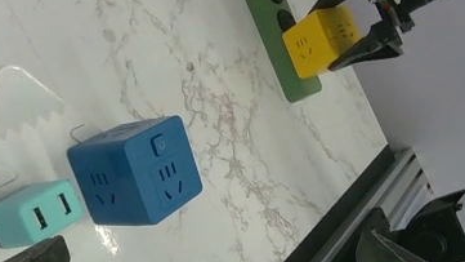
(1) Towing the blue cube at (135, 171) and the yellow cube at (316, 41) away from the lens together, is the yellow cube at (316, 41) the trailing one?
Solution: no
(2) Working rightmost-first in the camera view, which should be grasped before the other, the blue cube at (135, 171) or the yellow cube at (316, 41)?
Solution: the yellow cube
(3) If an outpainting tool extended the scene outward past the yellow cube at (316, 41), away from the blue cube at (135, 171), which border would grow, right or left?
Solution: right
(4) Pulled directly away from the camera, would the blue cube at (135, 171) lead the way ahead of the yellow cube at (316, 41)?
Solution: no
